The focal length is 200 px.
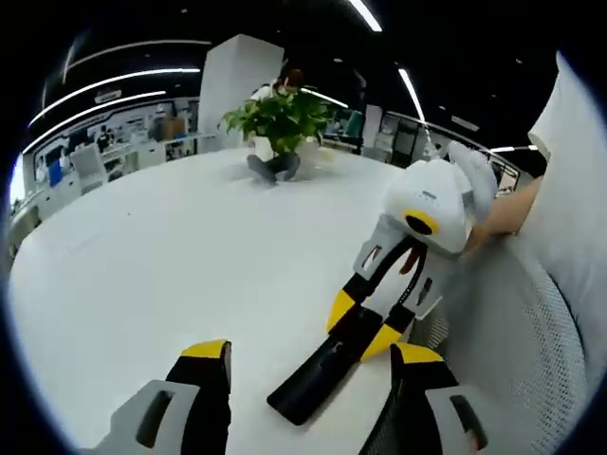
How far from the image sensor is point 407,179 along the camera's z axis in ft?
0.41

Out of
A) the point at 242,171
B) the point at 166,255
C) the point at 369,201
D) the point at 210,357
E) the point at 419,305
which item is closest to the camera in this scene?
the point at 210,357

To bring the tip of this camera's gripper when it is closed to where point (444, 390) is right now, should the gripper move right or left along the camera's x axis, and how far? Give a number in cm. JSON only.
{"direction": "right", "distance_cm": 5.5}

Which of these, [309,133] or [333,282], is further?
[309,133]

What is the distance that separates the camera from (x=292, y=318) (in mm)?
215

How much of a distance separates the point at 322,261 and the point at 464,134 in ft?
18.20

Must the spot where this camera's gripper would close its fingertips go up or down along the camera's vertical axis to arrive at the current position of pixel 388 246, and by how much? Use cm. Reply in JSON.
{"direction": "up", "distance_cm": 4.7}

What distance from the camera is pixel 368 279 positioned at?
0.598ft

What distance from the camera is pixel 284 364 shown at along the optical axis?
0.17m

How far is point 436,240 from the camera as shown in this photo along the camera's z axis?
132 mm

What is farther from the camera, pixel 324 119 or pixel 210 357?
pixel 324 119

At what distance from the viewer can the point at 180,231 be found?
31.1cm

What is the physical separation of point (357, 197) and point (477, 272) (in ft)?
1.38

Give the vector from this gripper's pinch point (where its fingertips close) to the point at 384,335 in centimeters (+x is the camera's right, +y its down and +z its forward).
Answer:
(6.8, 3.4, 4.0)

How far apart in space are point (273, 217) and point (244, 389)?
1.053ft

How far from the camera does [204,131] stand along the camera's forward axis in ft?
8.55

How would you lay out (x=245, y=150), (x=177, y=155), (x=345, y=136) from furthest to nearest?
(x=177, y=155), (x=345, y=136), (x=245, y=150)

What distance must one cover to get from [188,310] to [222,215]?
23.3 cm

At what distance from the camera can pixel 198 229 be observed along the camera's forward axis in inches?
12.80

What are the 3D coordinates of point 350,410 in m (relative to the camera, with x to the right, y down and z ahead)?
(0.033, 0.150, 0.131)

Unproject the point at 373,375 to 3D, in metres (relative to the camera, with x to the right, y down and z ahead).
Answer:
(0.060, 0.133, 0.164)

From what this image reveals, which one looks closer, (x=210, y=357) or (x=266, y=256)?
(x=210, y=357)

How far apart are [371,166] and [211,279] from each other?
1147 millimetres

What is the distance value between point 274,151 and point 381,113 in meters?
5.17

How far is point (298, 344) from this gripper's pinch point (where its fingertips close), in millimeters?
84

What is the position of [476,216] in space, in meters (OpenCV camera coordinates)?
(0.123, -0.020, 0.114)

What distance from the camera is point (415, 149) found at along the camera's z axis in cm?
422.7
